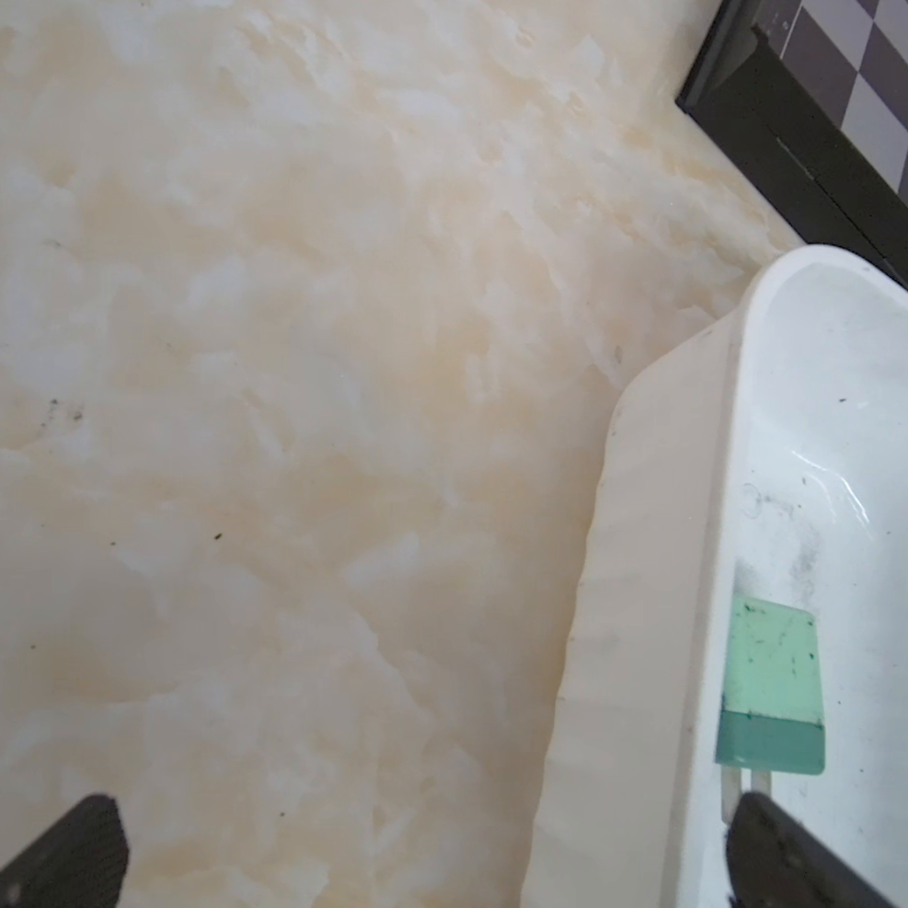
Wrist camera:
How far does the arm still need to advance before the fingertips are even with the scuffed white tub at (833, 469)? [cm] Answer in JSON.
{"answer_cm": 15.4}

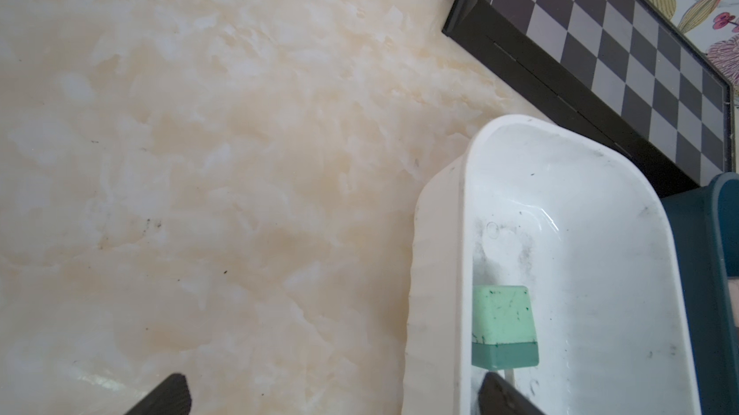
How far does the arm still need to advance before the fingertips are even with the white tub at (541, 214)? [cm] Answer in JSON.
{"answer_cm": 14.8}

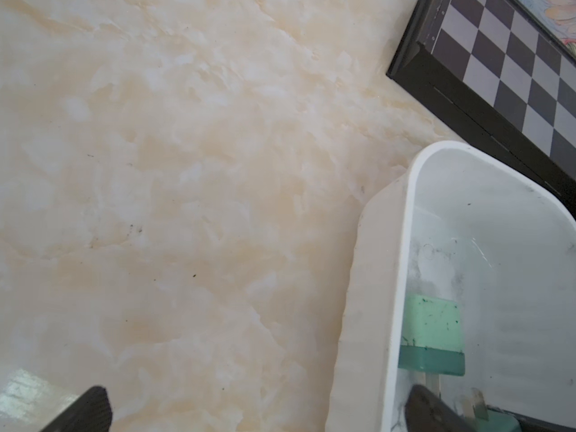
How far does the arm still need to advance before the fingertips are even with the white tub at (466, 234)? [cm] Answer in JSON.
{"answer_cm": 16.1}

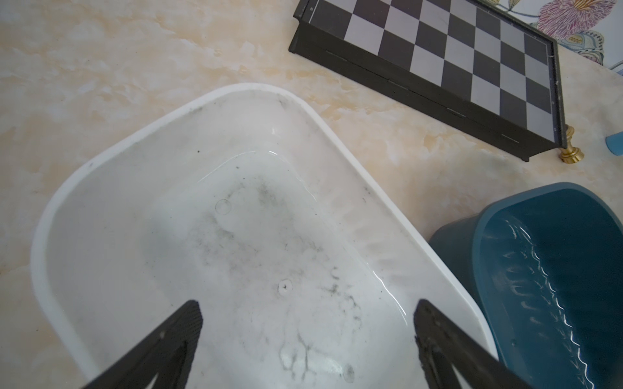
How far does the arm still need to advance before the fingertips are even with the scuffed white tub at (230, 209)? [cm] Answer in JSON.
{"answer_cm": 9.2}

